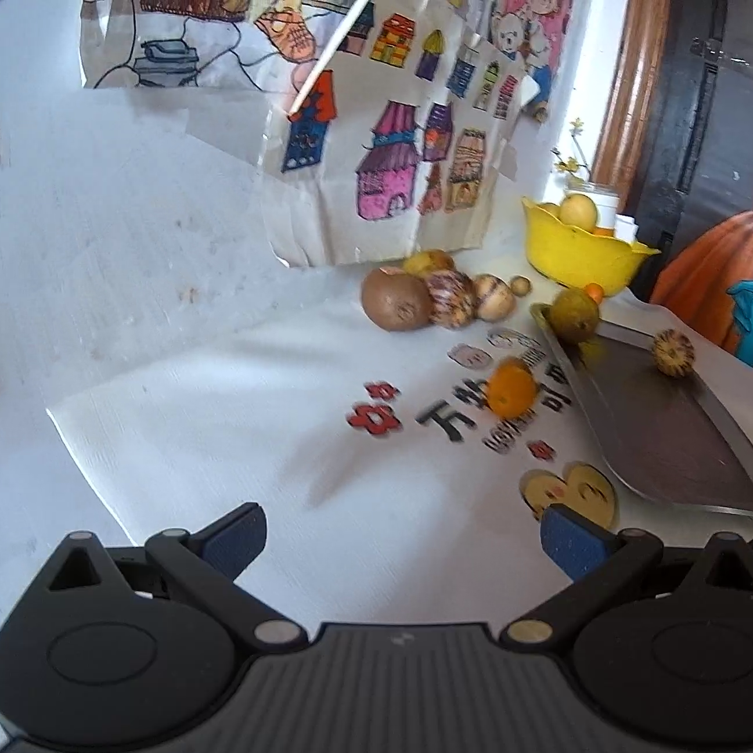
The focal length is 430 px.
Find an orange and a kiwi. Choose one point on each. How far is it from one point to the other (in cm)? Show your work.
Orange: pixel (510, 390), depth ≈ 26.9 cm
Kiwi: pixel (396, 302), depth ≈ 32.4 cm
Gap in the image plane ≈ 10.0 cm
Depth gap = 32.4 - 26.9 = 5.5 cm
Total distance = √(gap in the image plane² + depth gap²) = √(10.0² + 5.5²) = 11.4 cm
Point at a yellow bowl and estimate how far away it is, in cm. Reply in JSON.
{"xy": [585, 255], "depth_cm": 51.5}
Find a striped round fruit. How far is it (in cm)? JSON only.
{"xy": [672, 353], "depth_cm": 39.0}
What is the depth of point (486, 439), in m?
0.259
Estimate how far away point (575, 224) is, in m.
0.491
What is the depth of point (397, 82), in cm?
28.4
